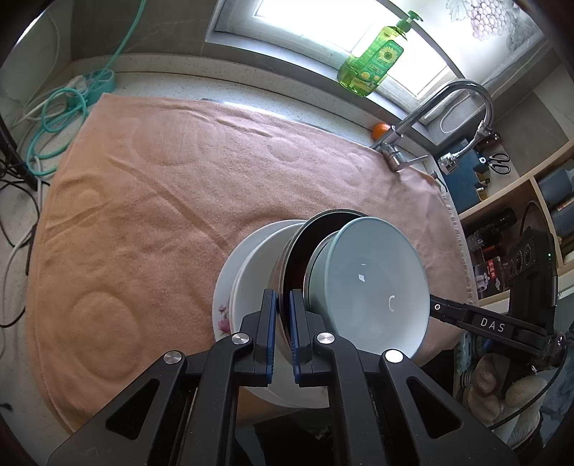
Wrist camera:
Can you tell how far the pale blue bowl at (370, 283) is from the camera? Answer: The depth is 5.7 inches.
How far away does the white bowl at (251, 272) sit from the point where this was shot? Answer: The depth is 6.7 inches.
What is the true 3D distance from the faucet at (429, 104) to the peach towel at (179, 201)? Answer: Somewhere around 18.5 inches.
